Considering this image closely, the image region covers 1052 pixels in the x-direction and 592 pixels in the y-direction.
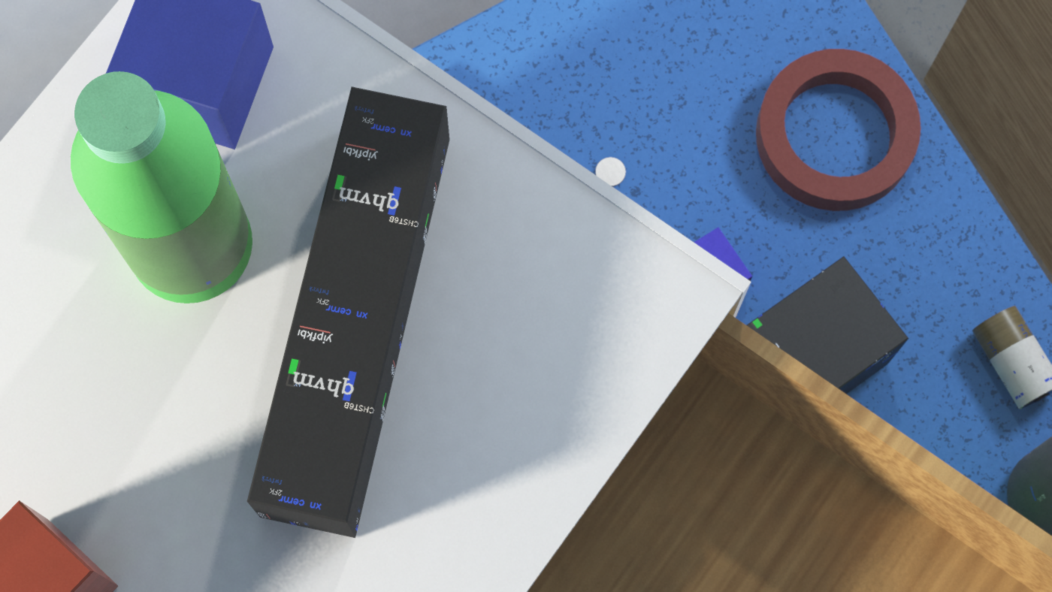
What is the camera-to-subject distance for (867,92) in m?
1.396

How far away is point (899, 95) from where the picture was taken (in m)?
1.374

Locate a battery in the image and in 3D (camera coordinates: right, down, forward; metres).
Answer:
(1016, 356), at (0.322, 0.040, 1.320)

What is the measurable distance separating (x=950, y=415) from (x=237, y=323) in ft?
2.082

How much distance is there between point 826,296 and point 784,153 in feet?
0.412

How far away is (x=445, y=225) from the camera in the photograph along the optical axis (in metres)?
0.872

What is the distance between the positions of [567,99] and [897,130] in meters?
0.227

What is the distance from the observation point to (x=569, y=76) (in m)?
1.402

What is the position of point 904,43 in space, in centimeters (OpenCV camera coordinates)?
(45.0, -30.0, 239.2)

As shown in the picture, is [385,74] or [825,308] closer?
[385,74]

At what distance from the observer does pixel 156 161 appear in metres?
0.728

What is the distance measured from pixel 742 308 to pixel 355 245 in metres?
0.580

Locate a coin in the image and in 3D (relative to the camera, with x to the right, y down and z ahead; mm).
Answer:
(611, 170), at (59, -86, 1382)

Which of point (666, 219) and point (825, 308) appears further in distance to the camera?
point (666, 219)

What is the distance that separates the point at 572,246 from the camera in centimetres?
87.0

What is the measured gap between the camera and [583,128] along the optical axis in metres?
1.392

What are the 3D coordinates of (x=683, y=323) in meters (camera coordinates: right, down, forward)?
(0.067, 0.012, 0.861)

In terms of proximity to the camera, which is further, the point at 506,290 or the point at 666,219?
the point at 666,219

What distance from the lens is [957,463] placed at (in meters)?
1.334
